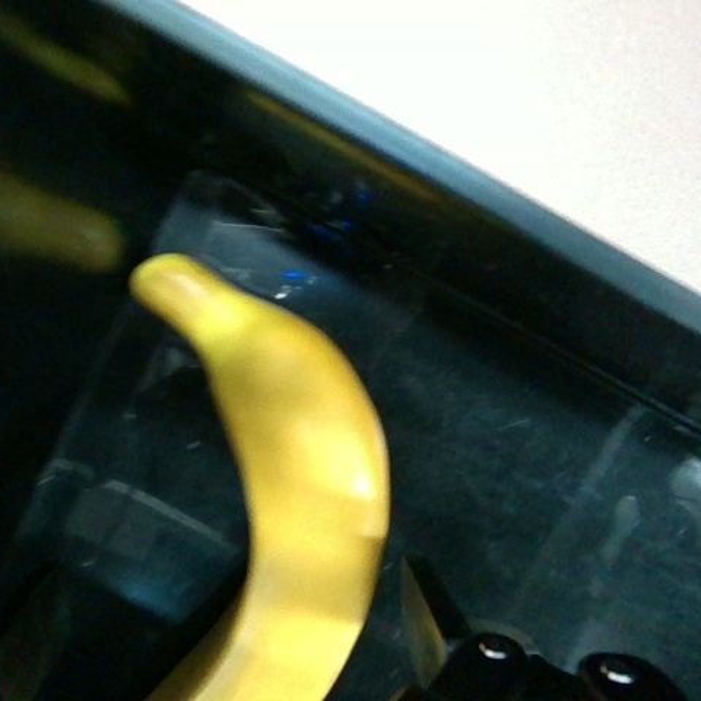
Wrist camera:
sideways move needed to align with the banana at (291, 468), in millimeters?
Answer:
right 15
